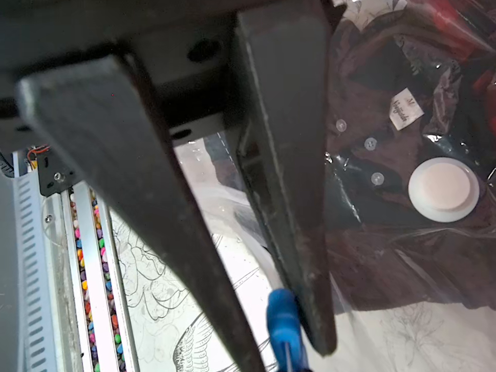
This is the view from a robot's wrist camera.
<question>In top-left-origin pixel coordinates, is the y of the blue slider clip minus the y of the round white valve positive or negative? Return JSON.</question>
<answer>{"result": "positive"}</answer>
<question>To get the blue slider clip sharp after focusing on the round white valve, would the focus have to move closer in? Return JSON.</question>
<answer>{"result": "yes"}</answer>
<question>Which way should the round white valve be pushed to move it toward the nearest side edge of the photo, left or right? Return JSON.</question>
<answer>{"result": "right"}</answer>
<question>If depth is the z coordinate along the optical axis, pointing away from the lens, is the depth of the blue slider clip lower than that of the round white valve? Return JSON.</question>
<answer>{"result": "yes"}</answer>
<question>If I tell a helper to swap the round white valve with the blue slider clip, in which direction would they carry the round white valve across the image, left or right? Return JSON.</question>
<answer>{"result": "left"}</answer>
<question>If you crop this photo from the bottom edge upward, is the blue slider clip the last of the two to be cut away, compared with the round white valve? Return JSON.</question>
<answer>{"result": "no"}</answer>
